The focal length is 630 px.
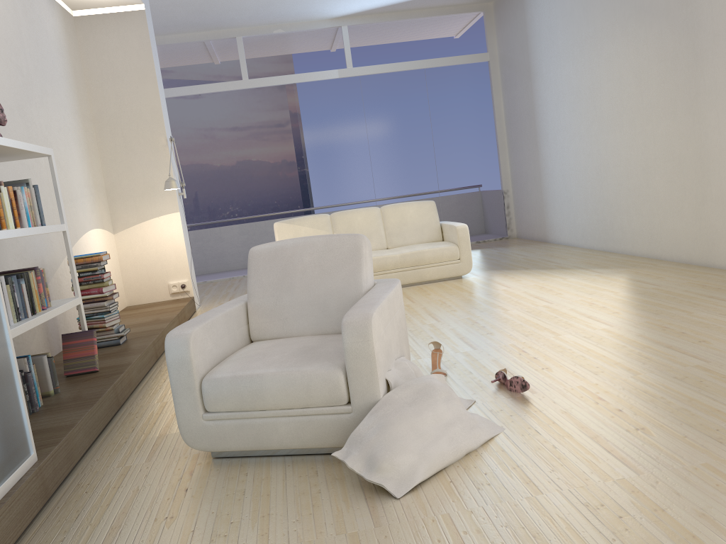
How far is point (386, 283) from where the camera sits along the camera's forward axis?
10.3 ft

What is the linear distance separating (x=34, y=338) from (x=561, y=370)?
3.43 metres

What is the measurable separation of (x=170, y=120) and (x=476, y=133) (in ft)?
23.9

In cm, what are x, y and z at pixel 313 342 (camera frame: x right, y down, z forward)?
(-23, 33, 290)

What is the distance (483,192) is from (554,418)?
24.5 feet

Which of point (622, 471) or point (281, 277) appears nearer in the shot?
point (622, 471)

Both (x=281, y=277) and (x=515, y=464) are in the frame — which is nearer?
(x=515, y=464)

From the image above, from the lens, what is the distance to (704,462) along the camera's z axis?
2.11m

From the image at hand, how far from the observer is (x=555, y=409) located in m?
2.74

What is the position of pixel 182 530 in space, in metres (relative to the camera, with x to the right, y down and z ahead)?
(-0.61, 0.88, 2.13)

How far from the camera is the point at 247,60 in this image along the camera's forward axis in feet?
51.6

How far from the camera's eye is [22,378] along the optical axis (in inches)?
123

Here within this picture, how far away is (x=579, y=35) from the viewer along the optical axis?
706cm

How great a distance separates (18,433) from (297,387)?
41.9 inches

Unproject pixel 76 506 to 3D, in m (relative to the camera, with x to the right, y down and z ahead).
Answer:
(-1.11, 0.90, 2.43)

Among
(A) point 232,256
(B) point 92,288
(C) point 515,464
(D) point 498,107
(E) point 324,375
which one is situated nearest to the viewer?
(C) point 515,464

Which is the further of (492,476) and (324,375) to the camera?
(324,375)

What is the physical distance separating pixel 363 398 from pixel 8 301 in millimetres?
1868

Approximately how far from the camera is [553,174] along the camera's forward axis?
325 inches

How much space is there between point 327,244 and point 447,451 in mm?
1227

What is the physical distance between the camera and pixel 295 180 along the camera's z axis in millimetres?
16296

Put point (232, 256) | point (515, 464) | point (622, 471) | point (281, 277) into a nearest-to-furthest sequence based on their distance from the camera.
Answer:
point (622, 471)
point (515, 464)
point (281, 277)
point (232, 256)

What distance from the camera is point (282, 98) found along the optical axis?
52.6 ft
